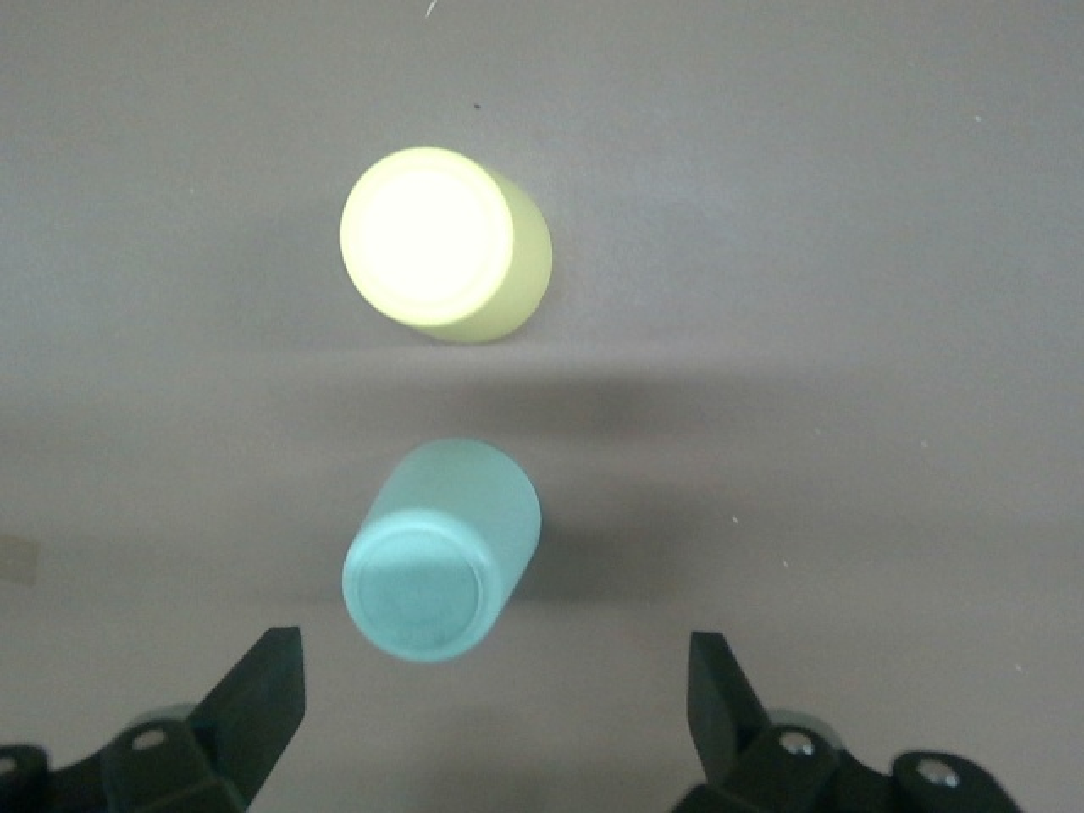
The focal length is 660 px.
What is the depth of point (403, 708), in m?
0.323
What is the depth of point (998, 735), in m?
0.314
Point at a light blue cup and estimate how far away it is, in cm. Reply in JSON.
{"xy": [446, 542], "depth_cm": 22.0}
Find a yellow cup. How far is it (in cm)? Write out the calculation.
Location: (446, 241)
Edges: (406, 323), (484, 167)
Apparent size = √((484 - 406)² + (323 - 167)²) = 174 px
Physical size ≈ 5.5 cm
Distance from the camera = focal length · physical size / apparent size = 660 · 5.5 / 174 = 20.9 cm
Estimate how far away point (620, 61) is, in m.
0.275
